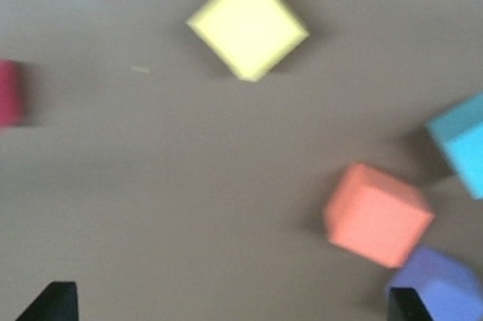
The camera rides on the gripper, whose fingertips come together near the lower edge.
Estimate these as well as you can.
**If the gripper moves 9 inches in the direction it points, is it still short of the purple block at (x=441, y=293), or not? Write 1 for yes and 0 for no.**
1

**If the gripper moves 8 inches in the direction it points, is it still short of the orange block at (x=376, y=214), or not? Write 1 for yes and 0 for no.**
1

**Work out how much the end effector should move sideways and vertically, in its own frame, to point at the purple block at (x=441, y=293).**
It's 6.5 inches to the right and 4.9 inches down in the gripper's frame.

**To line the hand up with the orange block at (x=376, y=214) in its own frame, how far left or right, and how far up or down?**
In the gripper's own frame, pointing the fingers straight at the orange block at (x=376, y=214) calls for a shift of 4.1 inches to the right and 1.9 inches down.

